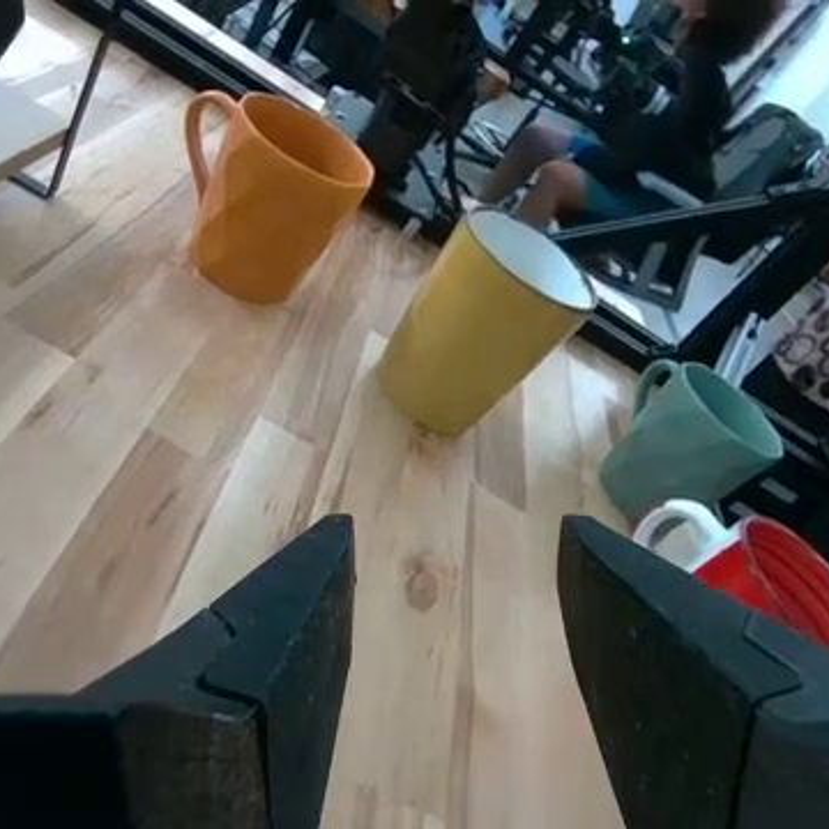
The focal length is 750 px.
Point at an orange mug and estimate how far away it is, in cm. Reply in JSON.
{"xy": [284, 192], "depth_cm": 41.3}
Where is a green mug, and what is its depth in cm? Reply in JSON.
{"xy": [703, 440], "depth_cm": 48.7}
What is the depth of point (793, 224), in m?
0.678
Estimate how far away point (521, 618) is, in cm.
39.8
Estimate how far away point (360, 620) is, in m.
0.337
